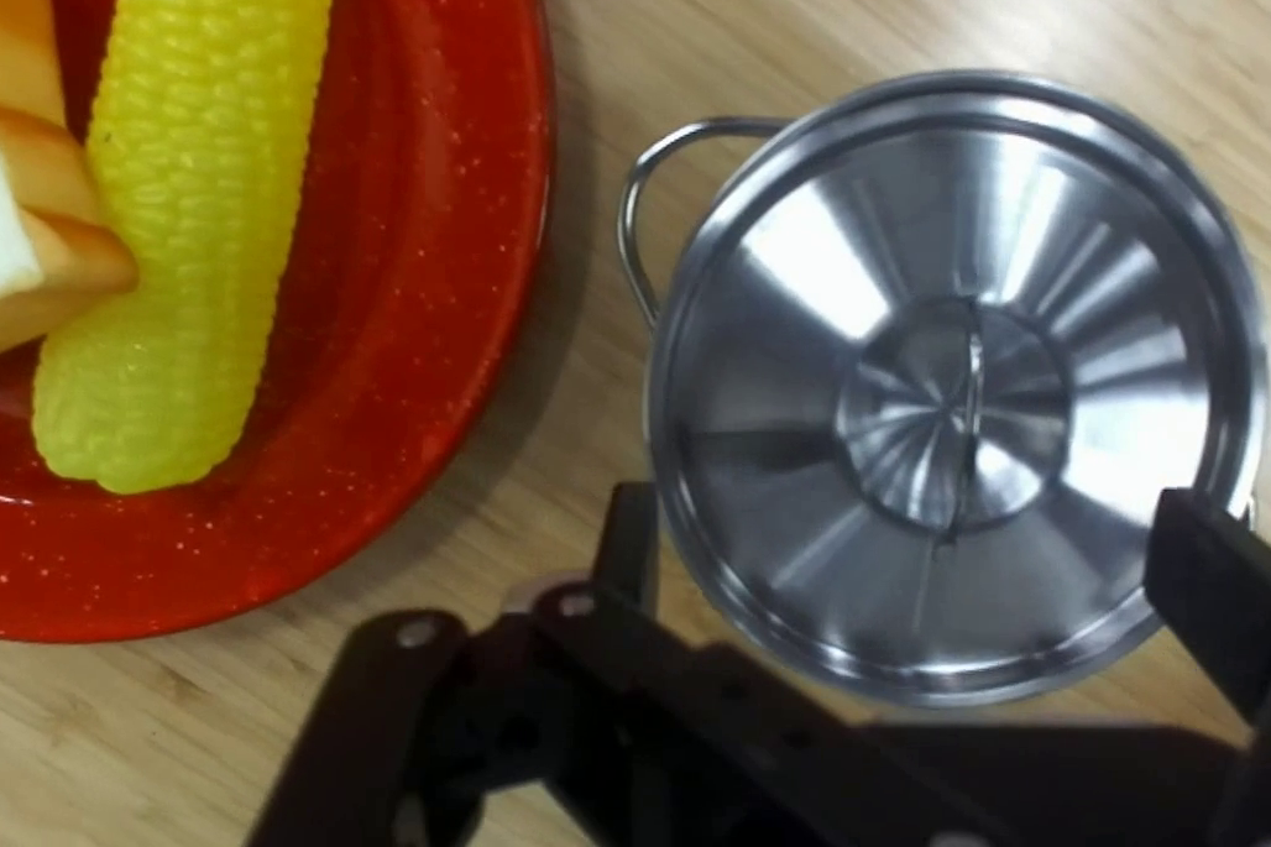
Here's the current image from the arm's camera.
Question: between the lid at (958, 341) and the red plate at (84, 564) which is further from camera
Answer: red plate

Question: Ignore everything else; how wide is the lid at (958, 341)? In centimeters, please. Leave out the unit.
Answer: 12.4

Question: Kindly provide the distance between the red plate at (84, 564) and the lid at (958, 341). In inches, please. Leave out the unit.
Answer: 8.9

